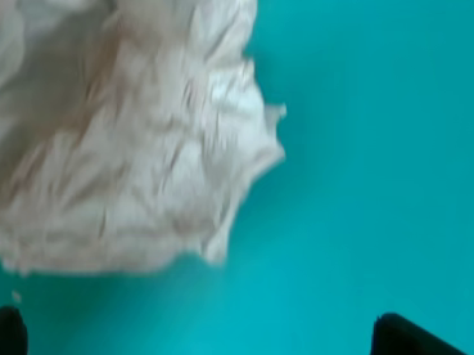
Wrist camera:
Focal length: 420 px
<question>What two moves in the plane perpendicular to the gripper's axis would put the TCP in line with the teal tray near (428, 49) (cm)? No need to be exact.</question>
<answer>10 centimeters to the right and 5 centimeters up</answer>
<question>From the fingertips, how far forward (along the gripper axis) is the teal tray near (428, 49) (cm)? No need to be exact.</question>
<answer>About 11 centimeters</answer>
